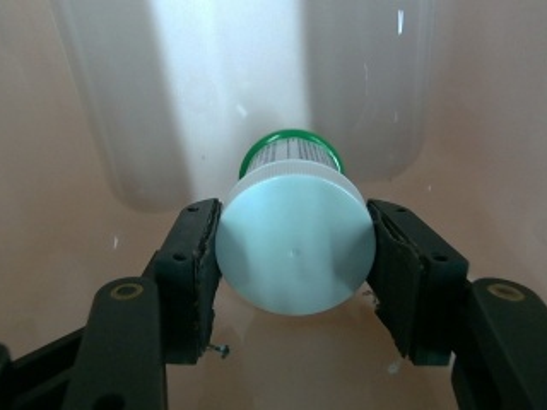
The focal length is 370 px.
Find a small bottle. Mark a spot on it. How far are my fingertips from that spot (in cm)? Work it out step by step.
Where the fingertips would meet: at (288, 226), depth ≈ 11.2 cm
Small bottle: at (294, 238), depth ≈ 7.7 cm
Forward = object depth − fingertip depth = 7.7 − 11.2 = -3.5 cm
Right of the fingertips ≈ -0.1 cm
Down from the fingertips ≈ 0.0 cm
Distance = √(forward² + right² + down²) = √((-3.5)² + (-0.1)² + 0.0²) = 3.5 cm
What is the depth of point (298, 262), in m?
0.078
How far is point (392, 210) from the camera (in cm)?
8.8
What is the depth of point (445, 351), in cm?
7.2
